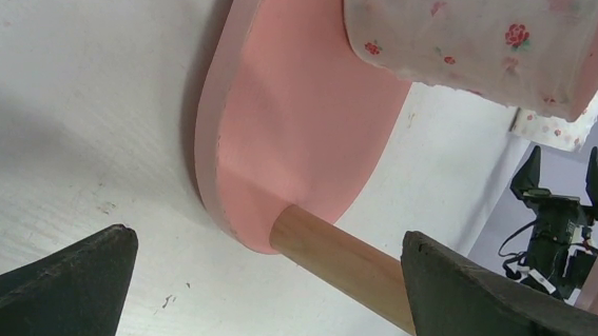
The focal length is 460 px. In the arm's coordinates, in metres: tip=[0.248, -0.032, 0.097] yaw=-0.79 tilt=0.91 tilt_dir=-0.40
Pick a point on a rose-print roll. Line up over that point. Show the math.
Rose-print roll: at (490, 8)
Where the gripper would land: (113, 150)
Gap right in the picture ≈ 0.116 m
Gap up in the picture ≈ 0.055 m
Picture right, in the arm's axes = (cos(yaw), sin(yaw)) = (cos(-0.79), sin(-0.79)) = (0.704, -0.710)
Picture up, in the arm's axes = (-sin(yaw), cos(yaw)) = (0.710, 0.704)
Move = gap right · picture right + gap up · picture up = 0.116 · (0.704, -0.710) + 0.055 · (0.710, 0.704) = (0.121, -0.044) m
Target = tip + move = (0.248, -0.032) + (0.121, -0.044) = (0.369, -0.076) m
Distance to move = √(0.121² + (-0.044)²) = 0.129 m
Lined up before the move (within 0.02 m)? 0.129 ≥ 0.02, so no
